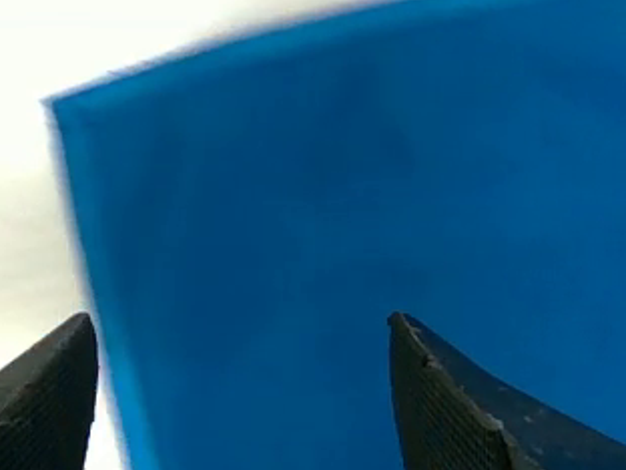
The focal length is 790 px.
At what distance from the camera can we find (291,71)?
21.0cm

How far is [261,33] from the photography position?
207 millimetres

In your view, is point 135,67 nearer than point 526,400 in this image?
No

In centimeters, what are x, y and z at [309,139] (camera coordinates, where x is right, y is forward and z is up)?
(-0.1, 21.2, 2.6)

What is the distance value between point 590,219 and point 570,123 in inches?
1.10

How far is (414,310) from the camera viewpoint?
0.728ft

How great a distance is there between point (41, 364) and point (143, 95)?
110mm

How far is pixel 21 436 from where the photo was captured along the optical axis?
0.313 feet

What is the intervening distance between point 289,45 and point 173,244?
0.062 metres

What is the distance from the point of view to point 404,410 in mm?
133

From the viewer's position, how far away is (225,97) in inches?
8.15

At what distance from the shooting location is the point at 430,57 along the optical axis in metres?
0.216

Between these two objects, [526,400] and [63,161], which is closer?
[526,400]

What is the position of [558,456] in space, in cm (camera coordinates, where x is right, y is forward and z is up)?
(2.4, 8.0, -2.2)

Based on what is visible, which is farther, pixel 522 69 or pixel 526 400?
pixel 522 69

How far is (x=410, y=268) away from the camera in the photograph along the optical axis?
22.1cm

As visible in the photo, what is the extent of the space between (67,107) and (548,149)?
0.133 meters

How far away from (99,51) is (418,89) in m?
0.086

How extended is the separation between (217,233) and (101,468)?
0.072 meters

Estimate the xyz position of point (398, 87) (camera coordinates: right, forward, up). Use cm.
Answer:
(2.3, 21.5, 4.0)

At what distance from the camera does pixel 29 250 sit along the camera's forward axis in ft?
0.661
